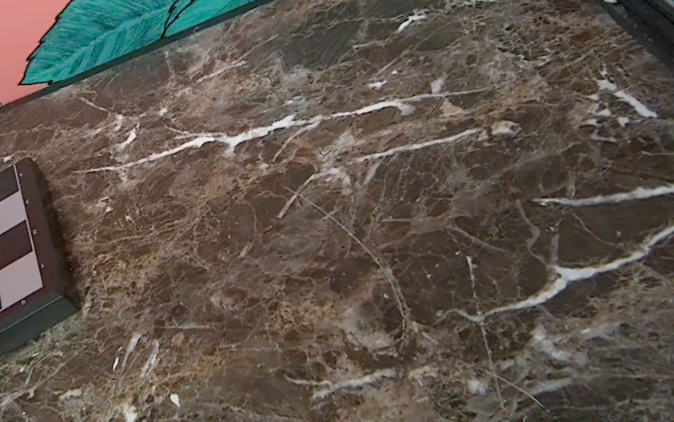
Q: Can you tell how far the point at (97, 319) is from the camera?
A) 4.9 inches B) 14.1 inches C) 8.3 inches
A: B)
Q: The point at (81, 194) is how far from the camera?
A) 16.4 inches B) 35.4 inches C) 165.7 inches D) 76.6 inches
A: A)
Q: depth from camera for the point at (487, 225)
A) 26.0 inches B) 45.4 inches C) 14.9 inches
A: C)
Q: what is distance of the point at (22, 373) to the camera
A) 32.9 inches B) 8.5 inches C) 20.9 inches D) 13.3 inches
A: D)
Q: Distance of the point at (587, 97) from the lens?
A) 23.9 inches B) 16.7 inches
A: B)
